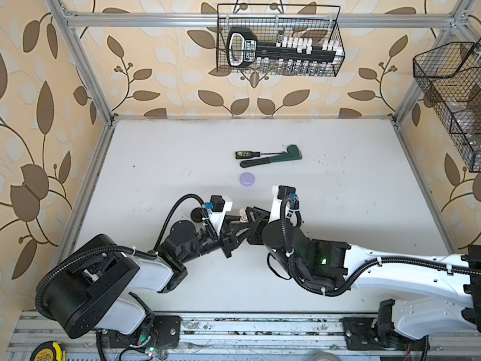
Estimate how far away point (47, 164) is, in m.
0.884
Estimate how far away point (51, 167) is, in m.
0.917
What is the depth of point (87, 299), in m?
0.438
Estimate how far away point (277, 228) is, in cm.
56.8
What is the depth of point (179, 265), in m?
0.689
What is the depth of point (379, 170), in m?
1.073
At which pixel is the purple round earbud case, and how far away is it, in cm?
(247, 179), 104.0 cm
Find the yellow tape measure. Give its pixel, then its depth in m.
(47, 359), 0.694 m
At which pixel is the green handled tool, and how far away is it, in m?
(252, 158), 1.091 m
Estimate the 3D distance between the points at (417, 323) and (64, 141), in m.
1.041
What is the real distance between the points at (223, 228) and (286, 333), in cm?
31.6
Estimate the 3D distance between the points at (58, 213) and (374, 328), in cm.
90.0
